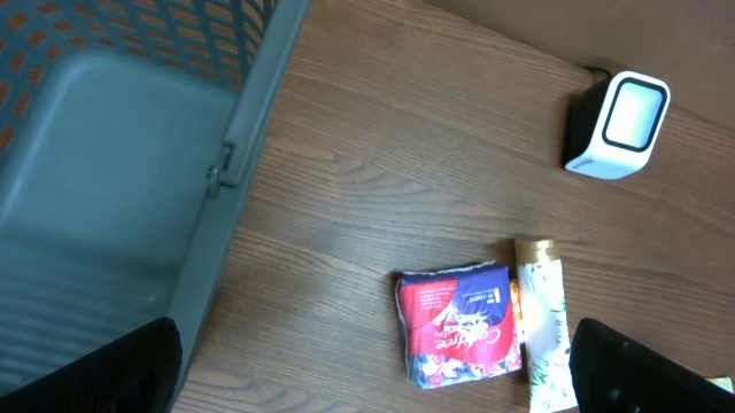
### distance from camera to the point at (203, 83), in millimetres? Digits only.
446

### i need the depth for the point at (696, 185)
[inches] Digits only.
22.4

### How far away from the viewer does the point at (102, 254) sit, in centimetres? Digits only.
40.9

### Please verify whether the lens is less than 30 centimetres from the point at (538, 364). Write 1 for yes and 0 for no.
0

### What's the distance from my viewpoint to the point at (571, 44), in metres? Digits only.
0.525

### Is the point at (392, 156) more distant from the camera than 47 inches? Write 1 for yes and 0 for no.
0

